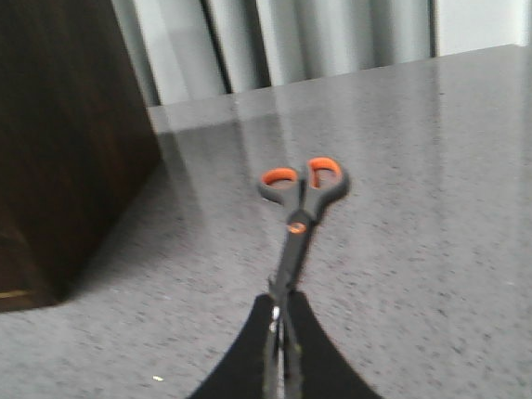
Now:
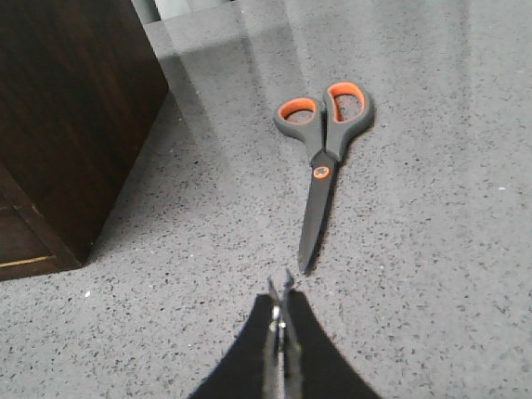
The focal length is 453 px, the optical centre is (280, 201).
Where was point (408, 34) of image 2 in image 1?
[381, 126]
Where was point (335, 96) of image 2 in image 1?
[315, 169]
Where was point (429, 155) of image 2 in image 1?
[396, 219]
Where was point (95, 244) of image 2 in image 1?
[72, 284]
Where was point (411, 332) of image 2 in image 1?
[374, 369]
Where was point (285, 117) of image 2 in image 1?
[267, 183]
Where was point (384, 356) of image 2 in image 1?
hidden
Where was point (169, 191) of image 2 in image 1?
[150, 241]
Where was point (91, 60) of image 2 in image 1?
[95, 120]
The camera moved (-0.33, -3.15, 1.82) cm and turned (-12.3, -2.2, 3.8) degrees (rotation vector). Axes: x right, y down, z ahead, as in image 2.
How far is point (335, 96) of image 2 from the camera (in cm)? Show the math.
Same point in image 1: (315, 169)
Lens distortion: small
Without the rotation = (315, 169) rotated by (12.3, 2.2, -3.8) degrees = (329, 65)
Disparity in y = 65 − 96 = -31 px
Pixels from centre = 65 − 201 = -136 px
Depth = (focal length × move down − pixels from centre × move ahead) ÷ disparity = (453 × (-3.15) − (-136) × 1.82) ÷ (-31) = (-1426.95 − (-247.52)) ÷ (-31) = -1179.43 ÷ (-31) = 38.0 cm
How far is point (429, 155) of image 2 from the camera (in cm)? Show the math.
Same point in image 1: (396, 219)
Lens distortion: small
Without the rotation = (396, 219) rotated by (12.3, 2.2, -3.8) degrees = (415, 112)
Disparity in y = 112 − 155 = -43 px
Pixels from centre = 112 − 201 = -89 px
Depth = (focal length × move down − pixels from centre × move ahead) ÷ disparity = (453 × (-3.15) − (-89) × 1.82) ÷ (-43) = (-1426.95 − (-161.98)) ÷ (-43) = -1264.97 ÷ (-43) = 29.4 cm
